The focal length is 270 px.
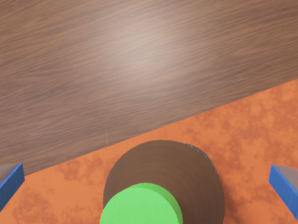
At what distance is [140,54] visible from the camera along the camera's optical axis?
0.957ft

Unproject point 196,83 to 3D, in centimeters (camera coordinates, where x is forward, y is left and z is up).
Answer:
(27.5, -4.9, 2.9)

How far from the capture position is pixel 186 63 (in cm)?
28.0

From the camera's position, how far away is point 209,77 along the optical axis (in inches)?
10.75

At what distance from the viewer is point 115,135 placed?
0.29 m

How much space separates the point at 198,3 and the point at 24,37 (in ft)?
0.67

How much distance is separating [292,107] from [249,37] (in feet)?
0.26

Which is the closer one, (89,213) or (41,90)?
(89,213)

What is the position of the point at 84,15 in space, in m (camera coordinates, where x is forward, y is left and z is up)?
(0.312, 0.073, 0.110)

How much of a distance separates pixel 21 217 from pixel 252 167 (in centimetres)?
24.6

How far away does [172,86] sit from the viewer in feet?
0.92

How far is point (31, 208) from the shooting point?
0.958 feet

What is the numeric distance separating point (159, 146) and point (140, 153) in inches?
0.43

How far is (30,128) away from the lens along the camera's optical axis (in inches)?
12.10

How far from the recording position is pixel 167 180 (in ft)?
0.40
